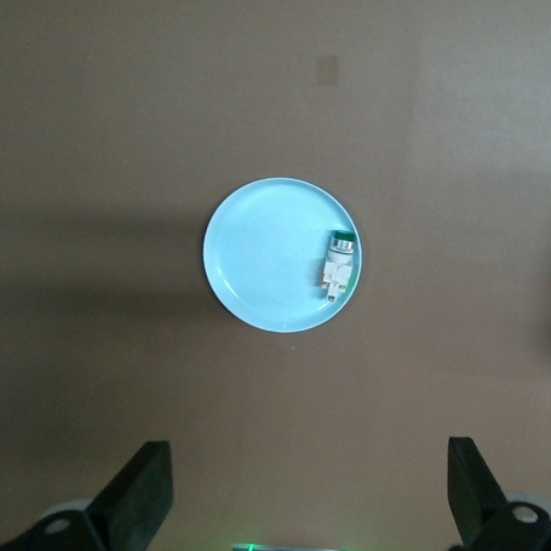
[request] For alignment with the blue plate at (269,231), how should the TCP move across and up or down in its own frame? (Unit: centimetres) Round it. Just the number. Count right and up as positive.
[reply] (-8, 8)
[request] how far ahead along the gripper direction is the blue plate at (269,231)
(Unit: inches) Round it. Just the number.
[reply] 16
